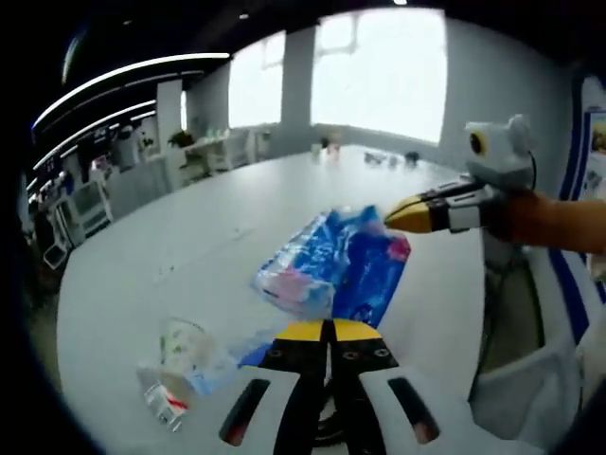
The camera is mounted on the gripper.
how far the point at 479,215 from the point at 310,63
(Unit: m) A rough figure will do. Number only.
3.1
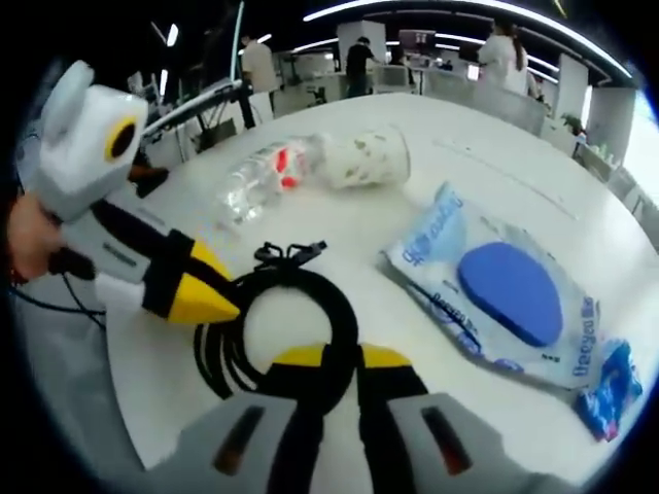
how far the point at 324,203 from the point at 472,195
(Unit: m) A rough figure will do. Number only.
0.2
